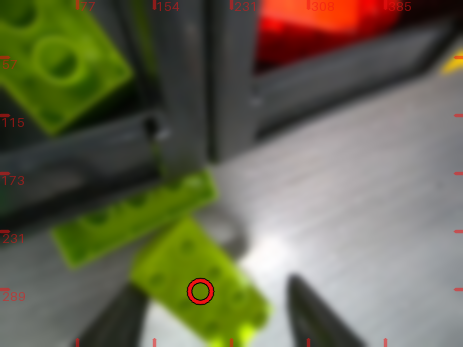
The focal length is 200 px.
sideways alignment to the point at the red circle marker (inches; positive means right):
-0.2
